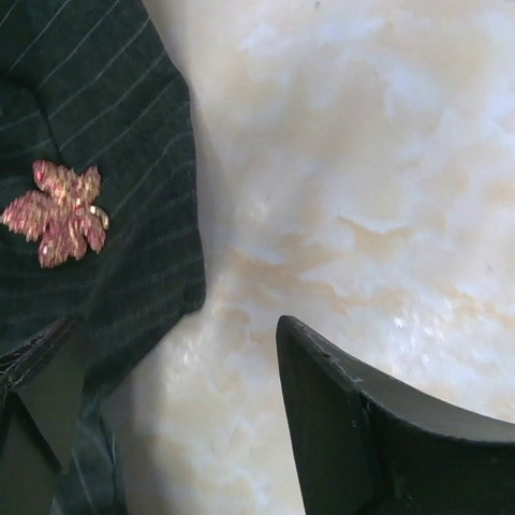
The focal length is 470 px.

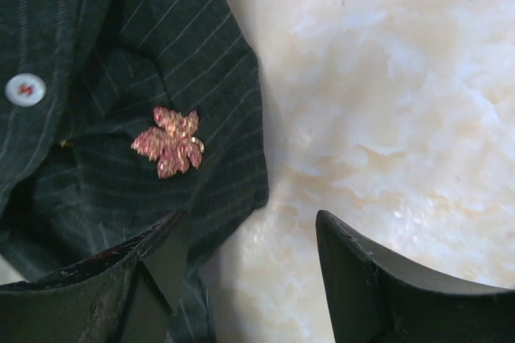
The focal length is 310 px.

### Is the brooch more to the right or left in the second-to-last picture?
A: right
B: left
B

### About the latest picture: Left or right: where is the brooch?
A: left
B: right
A

